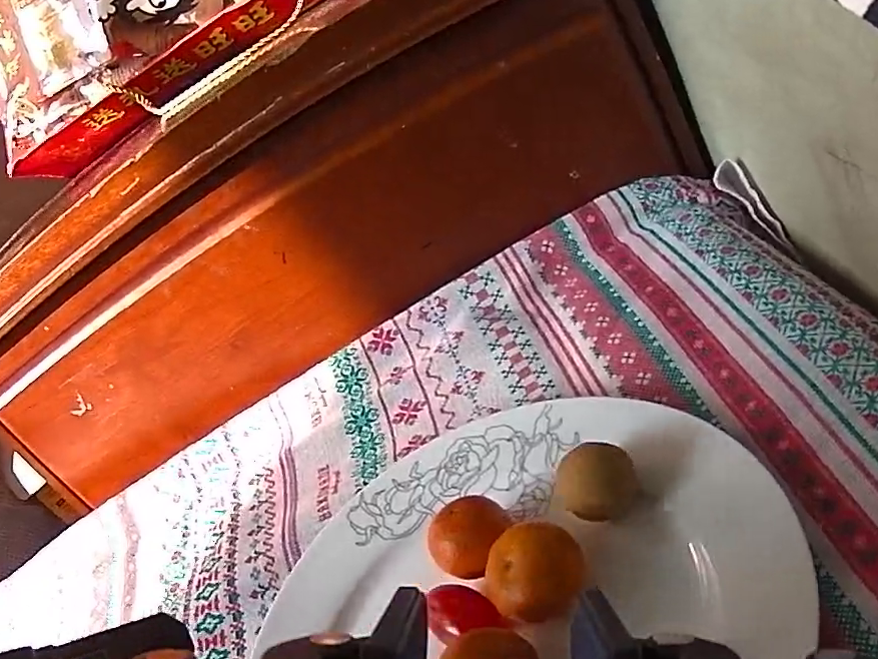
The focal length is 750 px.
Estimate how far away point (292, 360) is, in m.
0.407
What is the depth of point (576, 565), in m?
0.223
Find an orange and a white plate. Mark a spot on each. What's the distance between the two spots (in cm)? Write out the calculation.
Orange: at (538, 564), depth ~ 22.2 cm
White plate: at (710, 560), depth ~ 21.7 cm
Gap across the image ~ 5.2 cm
Depth gap = 22.2 - 21.7 = 0.5 cm
Straight-line distance = sqrt(gap across the image**2 + depth gap**2) = sqrt(5.2**2 + 0.5**2) = 5.2 cm
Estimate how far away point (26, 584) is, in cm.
41.6
